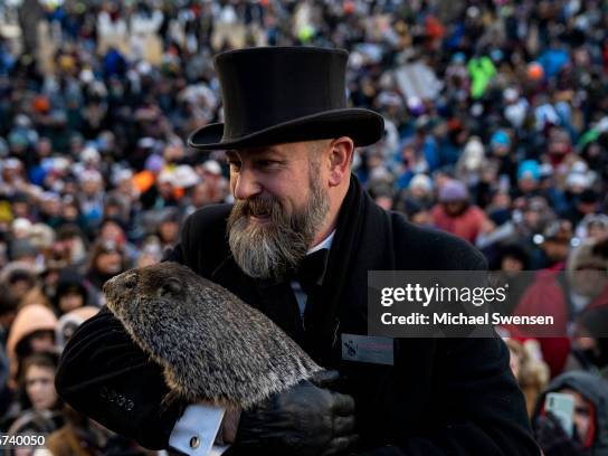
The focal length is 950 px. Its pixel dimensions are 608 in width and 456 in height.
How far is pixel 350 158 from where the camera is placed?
2.73 meters

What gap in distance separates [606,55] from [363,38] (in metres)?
7.47

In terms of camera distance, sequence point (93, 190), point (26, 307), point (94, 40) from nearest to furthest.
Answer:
point (26, 307)
point (93, 190)
point (94, 40)

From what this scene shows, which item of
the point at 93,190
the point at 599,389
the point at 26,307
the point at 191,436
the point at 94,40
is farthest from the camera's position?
the point at 94,40

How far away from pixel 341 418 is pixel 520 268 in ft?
15.3

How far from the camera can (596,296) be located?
576 cm

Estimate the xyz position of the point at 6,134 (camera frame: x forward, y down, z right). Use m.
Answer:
(18.42, -1.80, -5.76)

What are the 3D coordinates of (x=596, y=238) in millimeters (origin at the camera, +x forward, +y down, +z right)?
(7362, 82, 2260)

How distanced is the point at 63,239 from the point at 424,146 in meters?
8.67

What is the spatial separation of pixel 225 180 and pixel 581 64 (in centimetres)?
1065

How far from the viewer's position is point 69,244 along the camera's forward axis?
919cm

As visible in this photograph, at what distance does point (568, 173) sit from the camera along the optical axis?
12976mm

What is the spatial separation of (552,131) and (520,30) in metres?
9.15

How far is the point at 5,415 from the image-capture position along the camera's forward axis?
5.49 metres

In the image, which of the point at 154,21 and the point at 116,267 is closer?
the point at 116,267

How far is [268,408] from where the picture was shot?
2.33m

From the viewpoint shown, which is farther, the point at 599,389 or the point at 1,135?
the point at 1,135

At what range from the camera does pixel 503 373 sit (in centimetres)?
252

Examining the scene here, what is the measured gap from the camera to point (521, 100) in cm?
1863

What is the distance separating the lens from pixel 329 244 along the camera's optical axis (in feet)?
8.96

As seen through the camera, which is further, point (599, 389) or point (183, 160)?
point (183, 160)

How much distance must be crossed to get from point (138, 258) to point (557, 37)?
17.0m

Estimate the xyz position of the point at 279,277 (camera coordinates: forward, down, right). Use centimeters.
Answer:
(265, 14, -7)
